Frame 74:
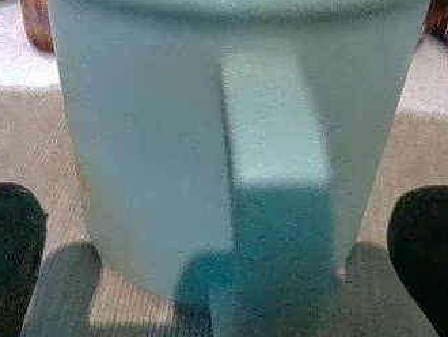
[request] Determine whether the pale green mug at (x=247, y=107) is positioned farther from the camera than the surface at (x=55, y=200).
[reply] No
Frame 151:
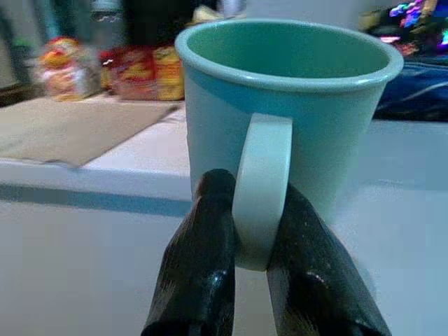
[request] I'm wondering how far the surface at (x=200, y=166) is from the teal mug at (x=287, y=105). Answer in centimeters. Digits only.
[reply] 5.5
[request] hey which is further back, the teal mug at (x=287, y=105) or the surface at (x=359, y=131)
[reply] surface at (x=359, y=131)
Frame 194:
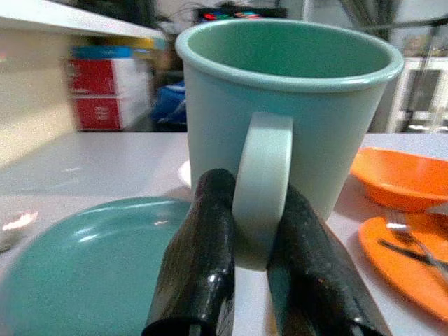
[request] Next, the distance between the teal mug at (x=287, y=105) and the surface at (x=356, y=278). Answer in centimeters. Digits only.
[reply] 4.6
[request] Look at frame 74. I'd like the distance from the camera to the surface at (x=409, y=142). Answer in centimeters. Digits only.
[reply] 18.5
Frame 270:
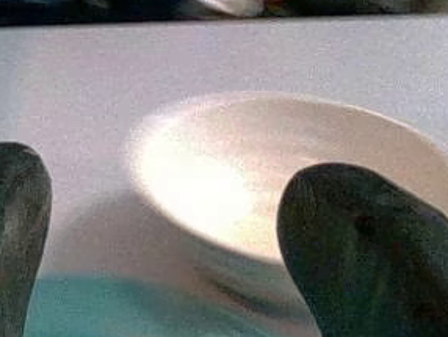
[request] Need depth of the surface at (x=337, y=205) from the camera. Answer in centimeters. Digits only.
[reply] 9.0
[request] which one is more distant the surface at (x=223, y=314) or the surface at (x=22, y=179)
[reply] surface at (x=223, y=314)
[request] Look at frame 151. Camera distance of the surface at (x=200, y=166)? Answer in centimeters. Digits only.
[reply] 12.7
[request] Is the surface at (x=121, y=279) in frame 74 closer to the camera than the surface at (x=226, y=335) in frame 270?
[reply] Yes
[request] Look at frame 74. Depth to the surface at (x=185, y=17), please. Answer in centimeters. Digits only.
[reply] 7.9
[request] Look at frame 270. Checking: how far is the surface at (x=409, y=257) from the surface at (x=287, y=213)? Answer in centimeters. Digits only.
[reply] 3.0
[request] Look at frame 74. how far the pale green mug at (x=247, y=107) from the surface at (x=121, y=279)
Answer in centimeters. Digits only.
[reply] 7.3
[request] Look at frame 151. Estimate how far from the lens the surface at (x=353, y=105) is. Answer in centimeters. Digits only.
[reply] 9.1
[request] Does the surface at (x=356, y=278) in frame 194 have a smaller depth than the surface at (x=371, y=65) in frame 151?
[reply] Yes
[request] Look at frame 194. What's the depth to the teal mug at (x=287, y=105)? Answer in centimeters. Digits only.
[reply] 8.0
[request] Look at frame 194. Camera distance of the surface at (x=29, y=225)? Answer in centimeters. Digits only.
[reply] 36.7
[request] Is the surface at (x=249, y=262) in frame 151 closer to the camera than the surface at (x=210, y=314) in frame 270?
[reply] Yes
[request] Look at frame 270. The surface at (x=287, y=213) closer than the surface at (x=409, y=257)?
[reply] No
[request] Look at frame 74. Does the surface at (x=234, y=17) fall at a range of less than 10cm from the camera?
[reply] Yes
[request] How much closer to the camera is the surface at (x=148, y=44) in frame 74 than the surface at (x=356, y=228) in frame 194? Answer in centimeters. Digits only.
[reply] 27.4
